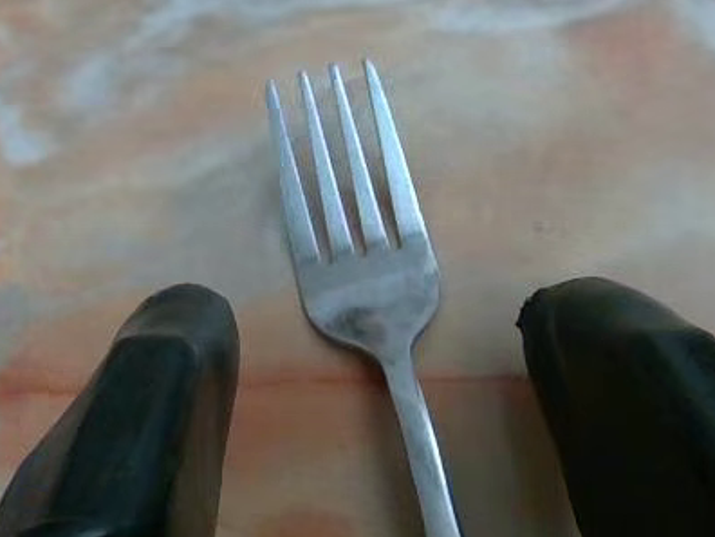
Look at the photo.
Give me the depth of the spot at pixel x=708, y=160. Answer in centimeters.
14.2 centimeters.
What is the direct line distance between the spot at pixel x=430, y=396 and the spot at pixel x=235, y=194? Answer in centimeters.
5.9 centimeters.
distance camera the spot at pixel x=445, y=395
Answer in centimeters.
11.5 centimeters.
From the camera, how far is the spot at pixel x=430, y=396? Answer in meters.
0.115 meters.
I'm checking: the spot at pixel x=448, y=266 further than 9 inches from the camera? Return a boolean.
False
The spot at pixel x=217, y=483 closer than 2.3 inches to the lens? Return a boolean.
False
